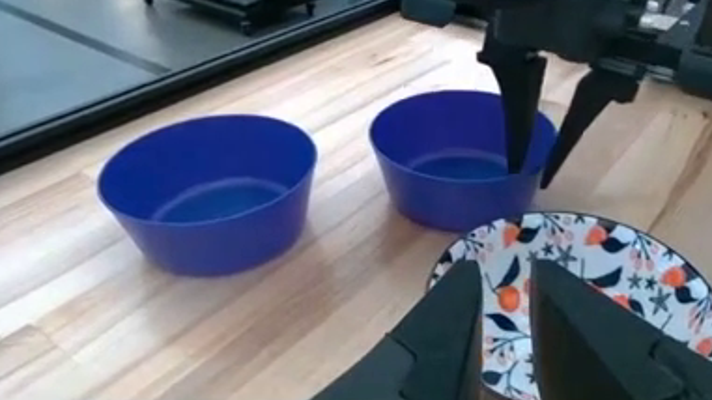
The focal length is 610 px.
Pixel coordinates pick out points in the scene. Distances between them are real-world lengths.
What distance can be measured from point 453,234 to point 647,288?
12.8cm

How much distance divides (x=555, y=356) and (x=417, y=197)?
0.900 feet

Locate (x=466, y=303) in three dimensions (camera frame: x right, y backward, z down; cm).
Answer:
(1.6, -8.4, 1.5)

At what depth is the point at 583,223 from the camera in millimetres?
281

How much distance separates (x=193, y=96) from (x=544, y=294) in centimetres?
50.0

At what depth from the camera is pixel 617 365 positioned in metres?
0.064

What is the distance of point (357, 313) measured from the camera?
1.047ft

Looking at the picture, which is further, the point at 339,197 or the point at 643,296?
the point at 339,197

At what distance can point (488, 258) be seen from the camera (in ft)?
0.923

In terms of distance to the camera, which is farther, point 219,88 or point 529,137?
point 219,88

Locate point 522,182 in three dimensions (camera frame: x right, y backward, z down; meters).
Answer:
(0.096, -0.339, -0.010)

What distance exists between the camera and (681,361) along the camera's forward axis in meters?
0.063

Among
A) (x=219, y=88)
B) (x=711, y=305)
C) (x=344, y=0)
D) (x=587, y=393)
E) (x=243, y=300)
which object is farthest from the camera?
(x=344, y=0)

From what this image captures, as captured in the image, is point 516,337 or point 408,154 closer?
point 516,337

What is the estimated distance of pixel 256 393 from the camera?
284 mm

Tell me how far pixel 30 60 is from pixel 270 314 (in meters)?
3.116

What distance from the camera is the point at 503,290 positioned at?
0.287m

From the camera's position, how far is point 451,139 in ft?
1.416

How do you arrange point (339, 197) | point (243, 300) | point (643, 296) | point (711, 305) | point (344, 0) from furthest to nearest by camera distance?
1. point (344, 0)
2. point (339, 197)
3. point (243, 300)
4. point (643, 296)
5. point (711, 305)

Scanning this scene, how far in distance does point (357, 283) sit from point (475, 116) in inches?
6.29

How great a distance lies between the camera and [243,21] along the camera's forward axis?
317.1cm

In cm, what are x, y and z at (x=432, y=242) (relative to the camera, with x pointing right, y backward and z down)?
(4.7, -36.2, 2.5)

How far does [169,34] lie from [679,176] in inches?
125.36
